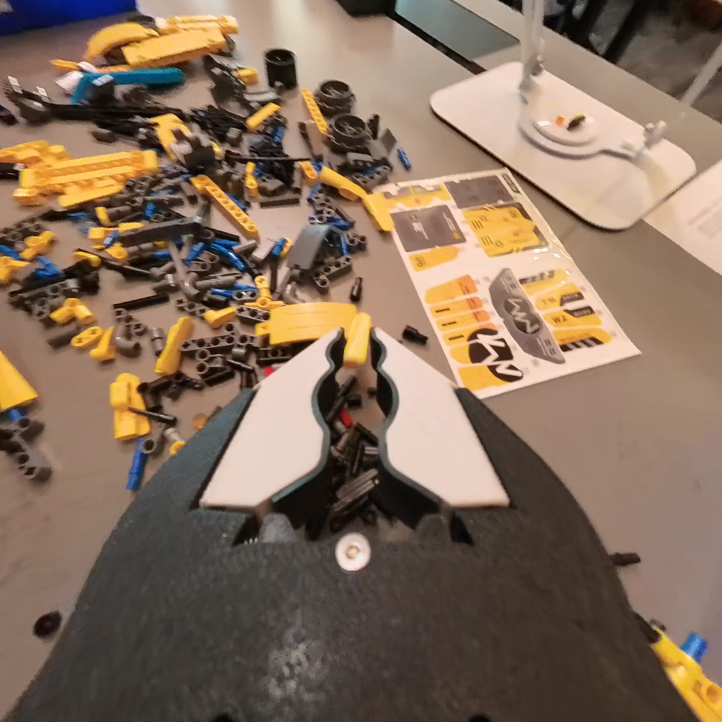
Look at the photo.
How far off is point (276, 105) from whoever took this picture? 273 millimetres
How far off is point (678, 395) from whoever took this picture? 191 millimetres
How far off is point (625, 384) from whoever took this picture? 191 millimetres
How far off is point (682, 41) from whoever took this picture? 2198 millimetres
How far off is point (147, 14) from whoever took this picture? 340 millimetres
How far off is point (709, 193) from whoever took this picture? 276 millimetres
